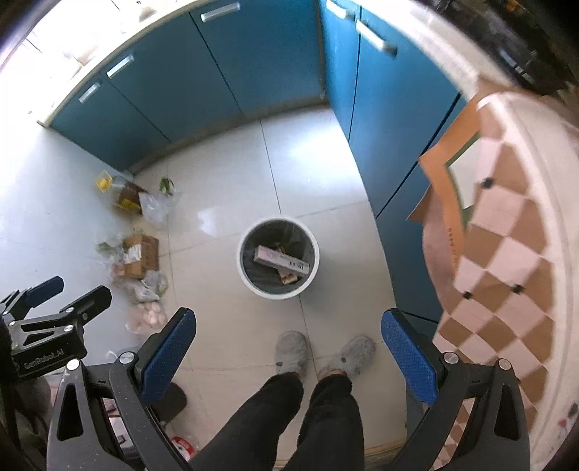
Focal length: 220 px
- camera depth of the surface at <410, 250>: 50.1 cm
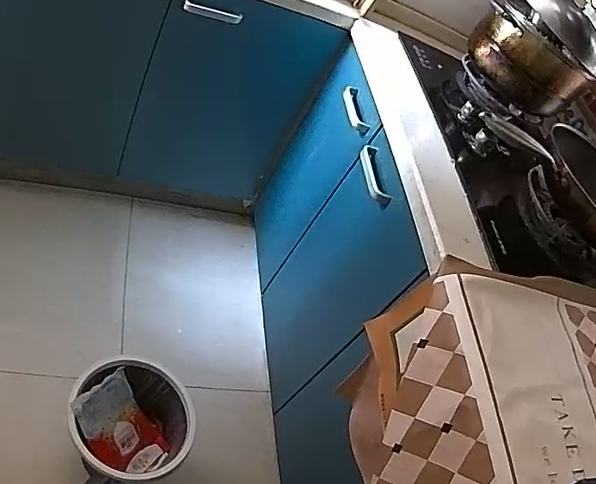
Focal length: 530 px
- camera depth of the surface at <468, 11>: 111.8 cm
